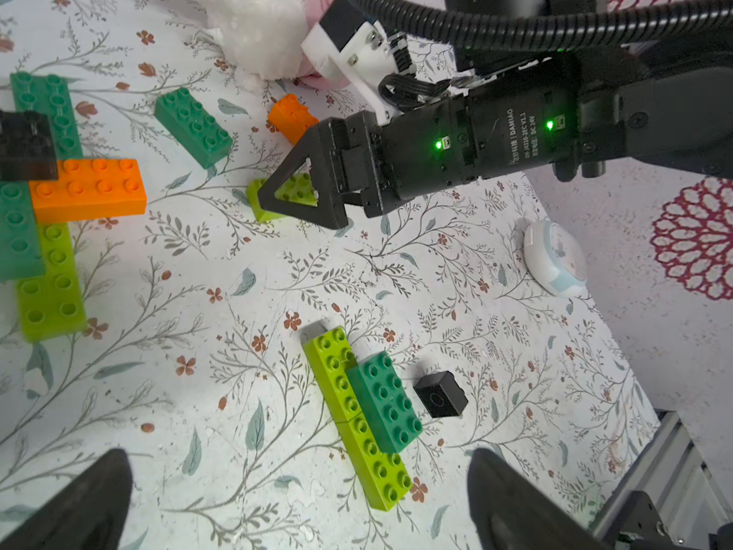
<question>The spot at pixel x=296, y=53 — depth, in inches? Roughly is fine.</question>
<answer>13 in or so.</answer>
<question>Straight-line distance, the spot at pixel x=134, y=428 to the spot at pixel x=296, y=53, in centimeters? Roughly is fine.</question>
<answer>Estimated: 33 cm.</answer>
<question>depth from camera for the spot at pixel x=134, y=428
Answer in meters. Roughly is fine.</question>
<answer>Depth: 0.20 m.</answer>
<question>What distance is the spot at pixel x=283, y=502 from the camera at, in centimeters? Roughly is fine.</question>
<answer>It's roughly 24 cm from the lens.</answer>
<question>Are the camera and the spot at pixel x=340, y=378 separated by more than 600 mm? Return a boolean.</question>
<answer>false</answer>
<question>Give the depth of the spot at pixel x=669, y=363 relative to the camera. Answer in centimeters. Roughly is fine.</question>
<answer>65 cm or so.</answer>
